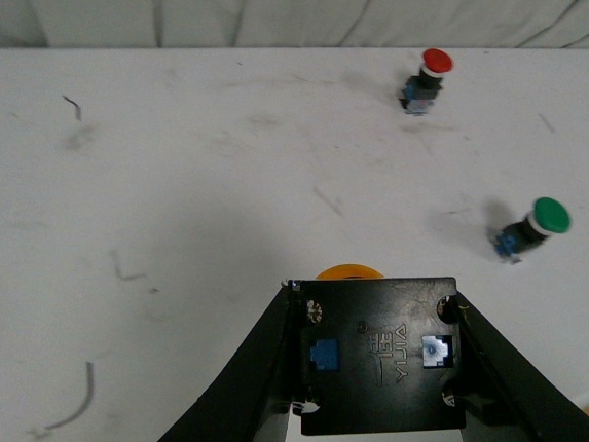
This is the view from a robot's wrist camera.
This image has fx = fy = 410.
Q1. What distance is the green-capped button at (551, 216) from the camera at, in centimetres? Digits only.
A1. 37.5

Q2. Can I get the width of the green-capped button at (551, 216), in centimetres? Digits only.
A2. 3.7

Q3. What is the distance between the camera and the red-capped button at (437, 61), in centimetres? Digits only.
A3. 46.5

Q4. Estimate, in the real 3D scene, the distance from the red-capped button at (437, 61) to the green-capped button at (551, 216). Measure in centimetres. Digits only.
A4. 21.1

